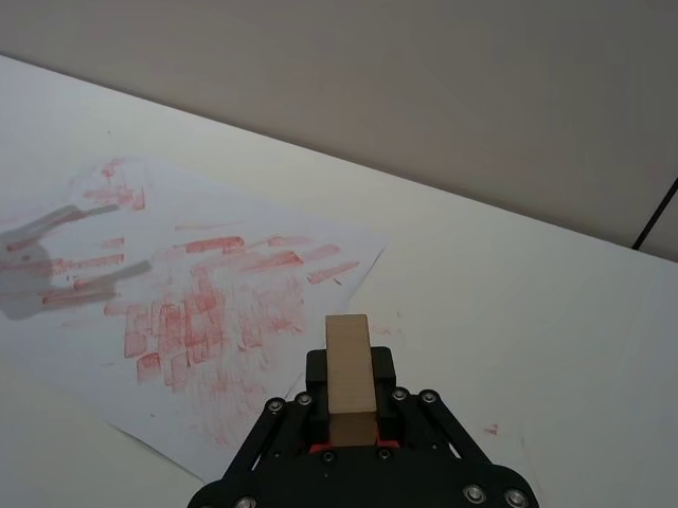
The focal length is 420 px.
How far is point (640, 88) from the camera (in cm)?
29.4
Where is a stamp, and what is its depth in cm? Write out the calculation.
Location: (350, 379)
Edge pixels: (326, 381), (373, 379)
Apparent size = √((373 - 326)² + (381 - 379)²) = 47 px
Real size ≈ 1.7 cm
Distance = focal length · real size / apparent size = 420 · 1.7 / 47 = 15.2 cm
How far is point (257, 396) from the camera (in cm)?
22.0
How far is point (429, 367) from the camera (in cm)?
24.1
